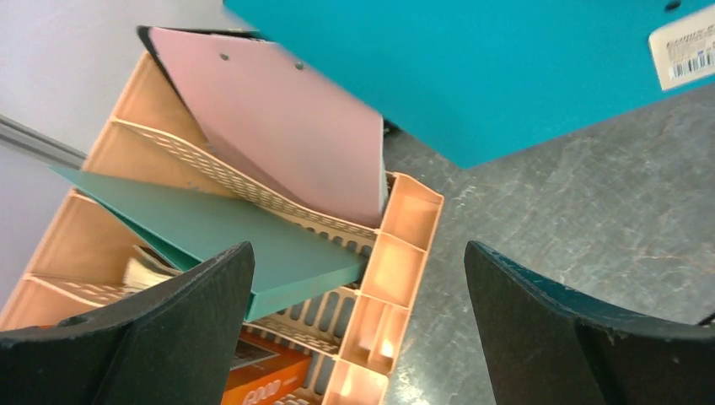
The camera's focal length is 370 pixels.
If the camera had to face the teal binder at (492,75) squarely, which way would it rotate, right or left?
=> right
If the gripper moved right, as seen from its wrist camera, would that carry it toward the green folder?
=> no
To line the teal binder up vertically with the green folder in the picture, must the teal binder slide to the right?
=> no
